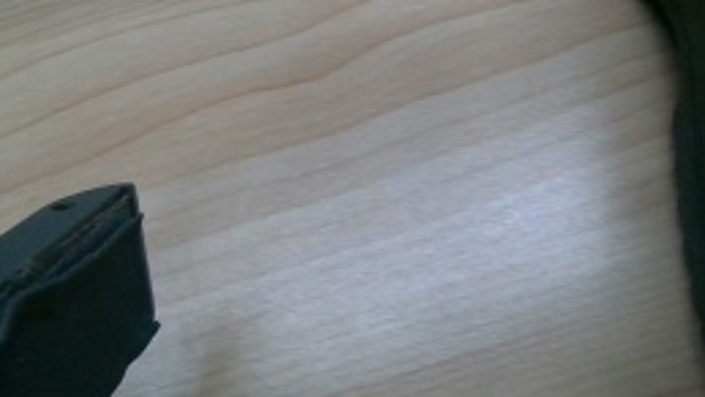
[INFO] camera range to point (572,319): 11.3 cm
[INFO] viewer distance to point (635,164): 12.7 cm
[INFO] range to point (597,205): 12.3 cm
[INFO] estimated 3D distance, point (99,259) to point (85,31): 9.1 cm
[INFO] 3D dist point (572,319) to point (635,164): 4.0 cm
[INFO] 3D dist point (417,6) to point (597,205): 6.6 cm
[INFO] farther from viewpoint point (417,6) vs point (99,259): Point (417,6)
